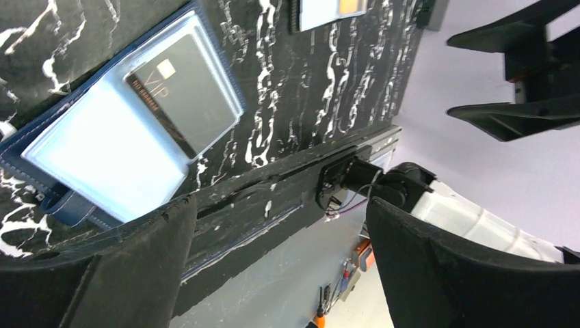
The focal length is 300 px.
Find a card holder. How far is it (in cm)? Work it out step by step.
Position in the image: (103, 184)
Opposite edges: (42, 204), (228, 62)
Size in the image = √((228 − 42)² + (204 − 62)²) = 234 px
Actual size ≈ 16.2 cm
Distance = focal length × actual size ÷ size in the image = 300 × 16.2 ÷ 234 = 20.8 cm
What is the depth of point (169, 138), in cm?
22.2
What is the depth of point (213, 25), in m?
0.231
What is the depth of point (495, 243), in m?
0.423
